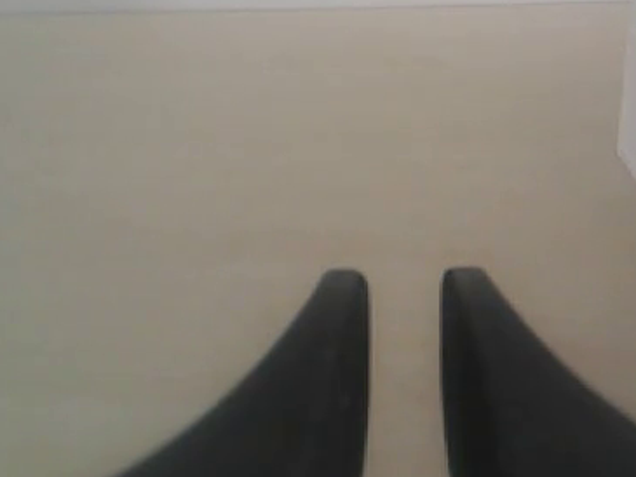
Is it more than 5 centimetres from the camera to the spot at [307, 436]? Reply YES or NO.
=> YES.
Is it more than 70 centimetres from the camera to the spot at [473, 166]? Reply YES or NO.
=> NO.
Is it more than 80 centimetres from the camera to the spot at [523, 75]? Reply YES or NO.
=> NO.
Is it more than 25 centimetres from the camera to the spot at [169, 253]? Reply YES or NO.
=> YES.
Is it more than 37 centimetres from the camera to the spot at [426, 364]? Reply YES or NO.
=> NO.
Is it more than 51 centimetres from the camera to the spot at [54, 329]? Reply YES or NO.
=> NO.
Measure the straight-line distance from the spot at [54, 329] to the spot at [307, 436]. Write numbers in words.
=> Twenty-five centimetres.
